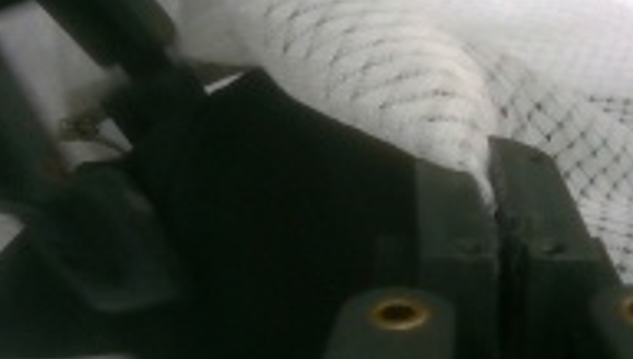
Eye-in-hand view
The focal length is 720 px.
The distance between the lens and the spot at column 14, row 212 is 113 mm.
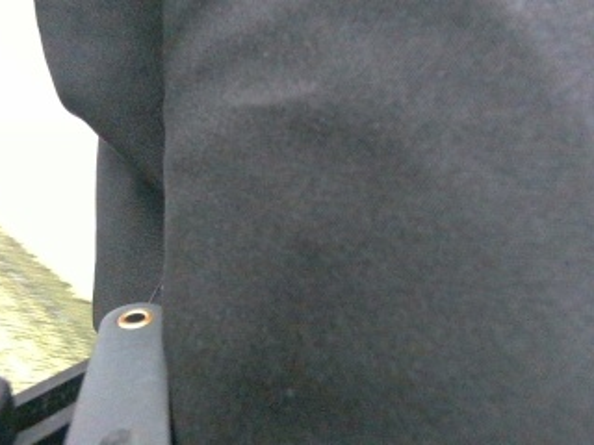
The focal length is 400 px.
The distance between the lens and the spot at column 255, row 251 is 63 mm.
